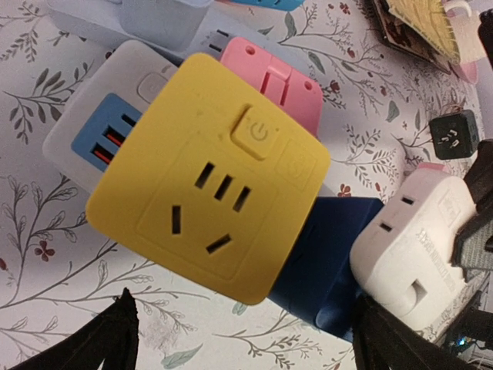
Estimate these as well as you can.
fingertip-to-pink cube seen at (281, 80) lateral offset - right by 0.019 meters
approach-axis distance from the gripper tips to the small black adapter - 0.192 meters
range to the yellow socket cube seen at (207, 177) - 0.069 meters
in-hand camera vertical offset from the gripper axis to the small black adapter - up by 0.031 meters
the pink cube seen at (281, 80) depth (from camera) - 0.134 meters
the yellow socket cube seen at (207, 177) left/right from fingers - left by 0.010 meters
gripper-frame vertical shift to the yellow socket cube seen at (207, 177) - up by 0.058 meters
